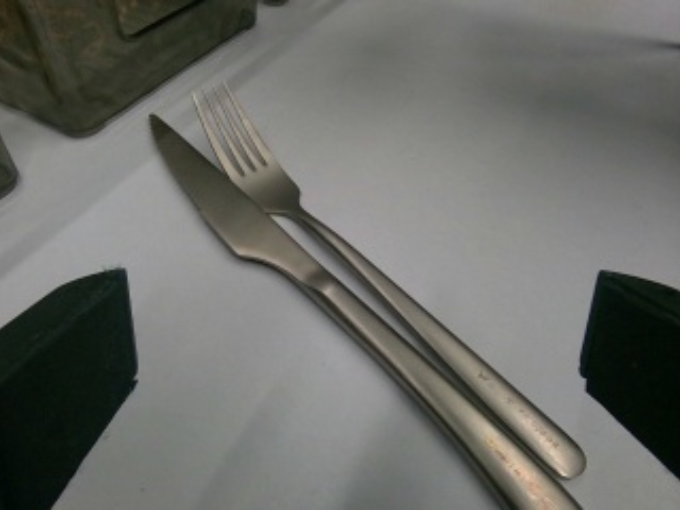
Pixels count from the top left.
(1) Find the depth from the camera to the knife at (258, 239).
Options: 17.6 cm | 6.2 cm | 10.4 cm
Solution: 17.6 cm
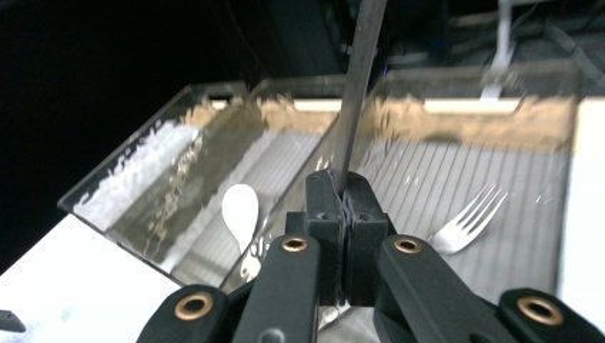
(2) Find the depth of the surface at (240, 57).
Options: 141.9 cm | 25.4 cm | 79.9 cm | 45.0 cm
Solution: 141.9 cm
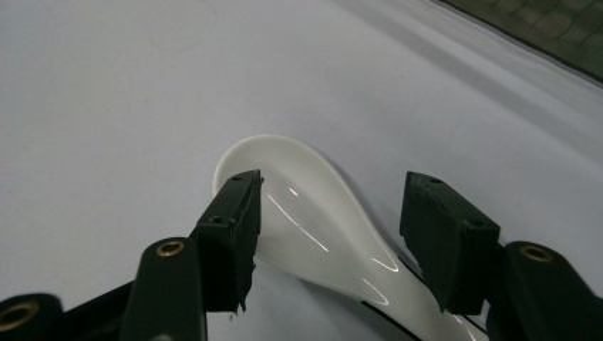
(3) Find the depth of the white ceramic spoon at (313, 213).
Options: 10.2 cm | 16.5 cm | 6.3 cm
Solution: 10.2 cm
